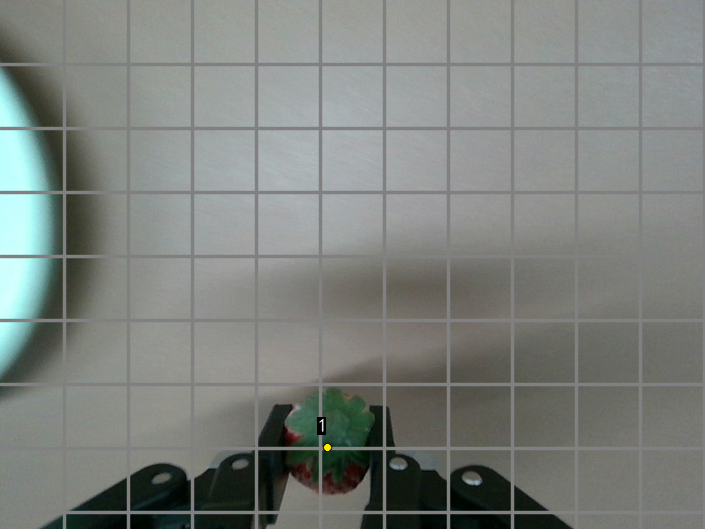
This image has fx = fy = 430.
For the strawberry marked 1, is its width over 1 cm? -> yes
